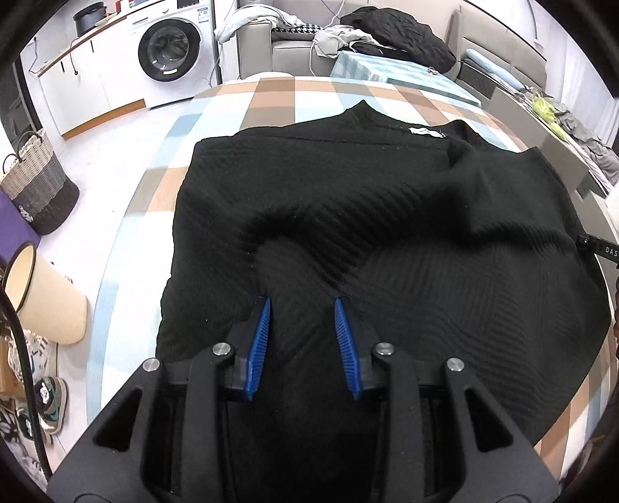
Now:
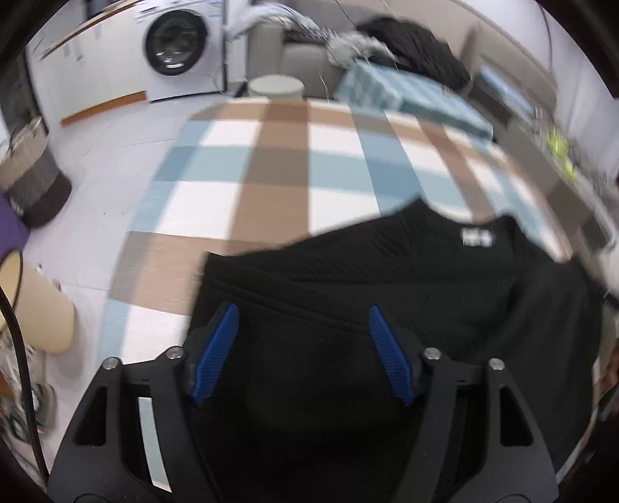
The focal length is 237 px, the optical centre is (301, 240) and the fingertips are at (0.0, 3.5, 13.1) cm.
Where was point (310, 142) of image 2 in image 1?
[295, 103]
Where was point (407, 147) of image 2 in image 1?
[382, 102]
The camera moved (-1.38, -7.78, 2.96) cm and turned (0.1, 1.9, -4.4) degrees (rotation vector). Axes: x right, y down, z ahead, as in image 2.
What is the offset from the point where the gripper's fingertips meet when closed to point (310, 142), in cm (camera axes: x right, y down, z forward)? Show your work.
Same point in image 1: (295, 103)
Lens distortion: too large to triangulate
Depth ≈ 25.4 cm
Right of the camera ≈ 0.9 cm
Down from the camera ≈ -11.1 cm
From the fingertips = (right, down, depth) - fingertips = (0.9, -11.1, 25.4) - (0.0, 3.5, 13.1) = (0.9, -14.6, 12.3) cm
Between the fingers? no
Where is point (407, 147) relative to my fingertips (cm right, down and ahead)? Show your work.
Same point in image 1: (382, 102)
Lens distortion: too large to triangulate
Depth ≈ 28.2 cm
Right of the camera ≈ 14.4 cm
Down from the camera ≈ -12.7 cm
From the fingertips = (right, down, depth) - fingertips = (14.4, -12.7, 28.2) - (0.0, 3.5, 13.1) = (14.4, -16.2, 15.1) cm
Between the fingers? no
